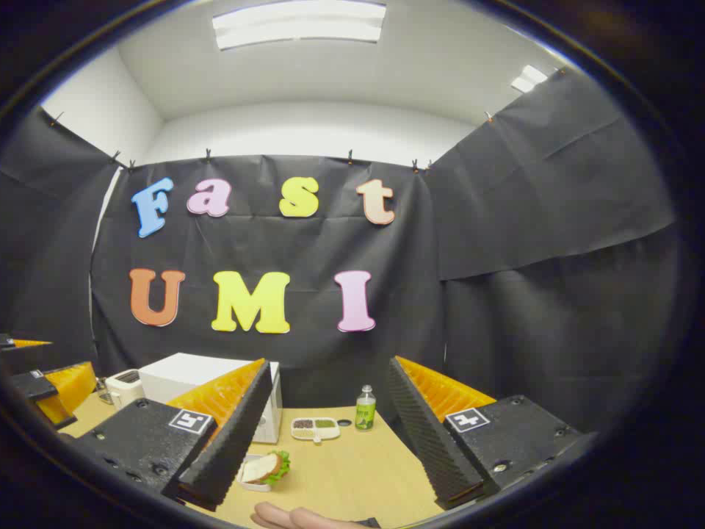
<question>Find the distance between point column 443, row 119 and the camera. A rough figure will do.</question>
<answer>Maybe 217 centimeters.</answer>
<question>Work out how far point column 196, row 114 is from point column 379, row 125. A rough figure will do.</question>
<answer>Around 180 centimeters, point to point.</answer>
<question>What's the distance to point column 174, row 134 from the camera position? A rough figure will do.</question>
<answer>About 133 centimeters from the camera.</answer>
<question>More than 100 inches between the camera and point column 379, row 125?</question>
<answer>No.</answer>
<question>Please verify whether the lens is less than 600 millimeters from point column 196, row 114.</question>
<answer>No.</answer>
